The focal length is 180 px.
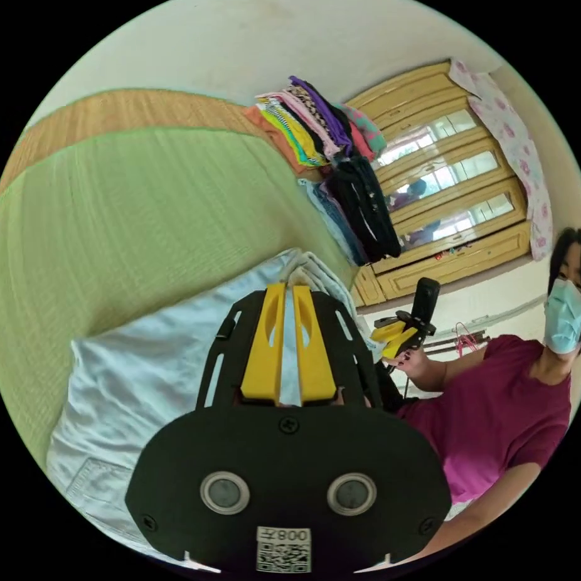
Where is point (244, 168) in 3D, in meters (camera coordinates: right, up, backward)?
(-0.195, 0.519, -0.636)

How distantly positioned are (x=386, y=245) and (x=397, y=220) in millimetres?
1283

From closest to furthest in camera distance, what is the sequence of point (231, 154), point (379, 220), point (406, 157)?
1. point (231, 154)
2. point (379, 220)
3. point (406, 157)

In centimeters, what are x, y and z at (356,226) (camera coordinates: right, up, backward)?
(38.7, 37.2, -95.6)

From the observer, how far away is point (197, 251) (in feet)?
1.367

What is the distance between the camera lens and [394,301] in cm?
254.2

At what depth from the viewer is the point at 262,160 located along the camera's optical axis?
2.445ft

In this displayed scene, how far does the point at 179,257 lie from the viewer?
378 millimetres

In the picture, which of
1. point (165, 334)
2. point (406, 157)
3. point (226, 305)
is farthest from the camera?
point (406, 157)

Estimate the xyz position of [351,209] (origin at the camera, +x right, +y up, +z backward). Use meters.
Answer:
(0.337, 0.449, -0.896)

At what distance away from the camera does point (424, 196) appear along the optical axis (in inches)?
61.58

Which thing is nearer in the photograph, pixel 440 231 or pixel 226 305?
pixel 226 305

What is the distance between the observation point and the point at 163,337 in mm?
289

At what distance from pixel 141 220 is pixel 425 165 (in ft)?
8.362

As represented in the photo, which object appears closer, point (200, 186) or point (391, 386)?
point (200, 186)

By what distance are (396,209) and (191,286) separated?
2.275 meters

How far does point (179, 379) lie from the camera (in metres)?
0.288

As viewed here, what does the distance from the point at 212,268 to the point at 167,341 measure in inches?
8.57

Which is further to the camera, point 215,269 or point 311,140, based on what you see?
point 311,140

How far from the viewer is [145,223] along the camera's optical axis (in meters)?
0.325

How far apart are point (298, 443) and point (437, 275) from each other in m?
2.689

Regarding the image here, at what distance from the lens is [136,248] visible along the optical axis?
0.302 metres

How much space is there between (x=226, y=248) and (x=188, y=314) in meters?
0.226
